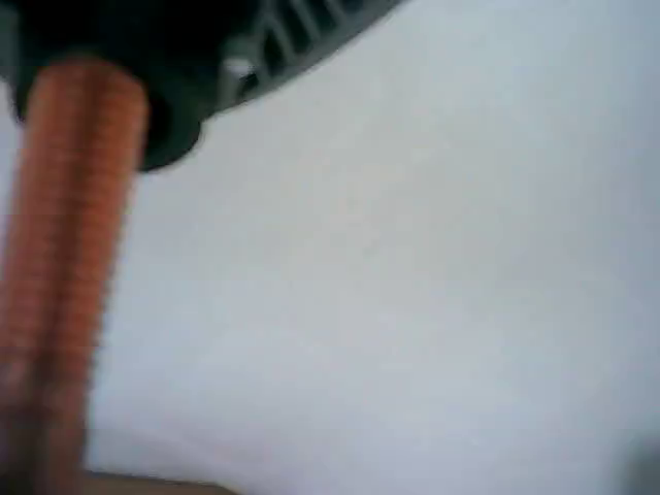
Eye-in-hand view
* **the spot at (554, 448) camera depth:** 18.0 cm
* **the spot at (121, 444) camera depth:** 22.4 cm
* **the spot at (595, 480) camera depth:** 17.0 cm
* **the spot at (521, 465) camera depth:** 17.9 cm
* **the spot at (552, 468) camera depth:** 17.6 cm
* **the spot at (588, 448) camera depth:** 17.7 cm
